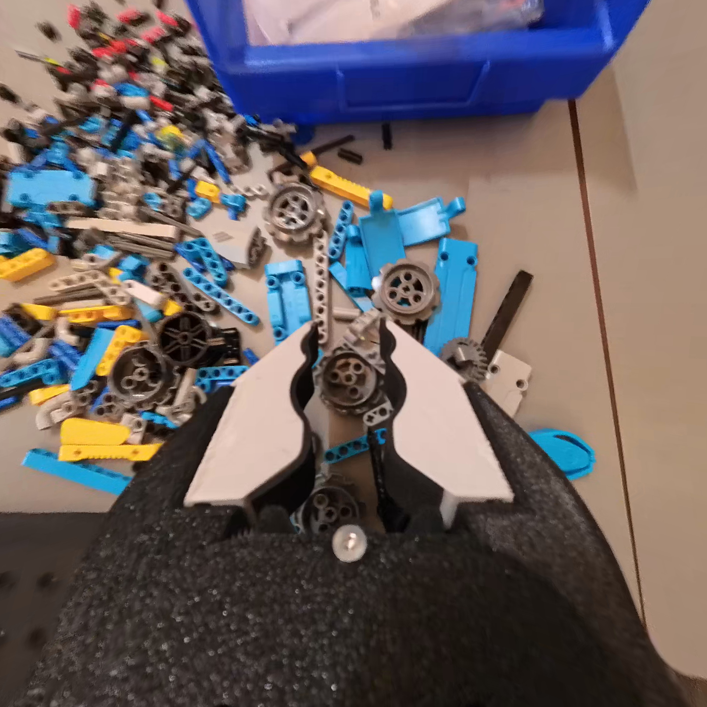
> From where this photo was taken, how far away is the point at (631, 159)?
around 197 millimetres
> Estimate the distance from the camera to the small light grey connector at (363, 331).
around 163 millimetres
> From where this photo was taken, how far away is the blue bin at (401, 69)?
around 153 millimetres
> Kindly provide the distance between the point at (631, 159) and the dark grey wheel at (350, 376).
around 236 millimetres
> Can you tell how far the dark grey wheel at (350, 376) is from the camera?
around 171 millimetres
> Determine whether the point at (92, 576) or the point at (447, 123) is closer to the camera.
the point at (92, 576)
> Distance from the small light grey connector at (363, 331) to the blue bin at (401, 69)?
around 136 millimetres
> Distance from the point at (92, 576) to the point at (259, 382)?
around 54 millimetres
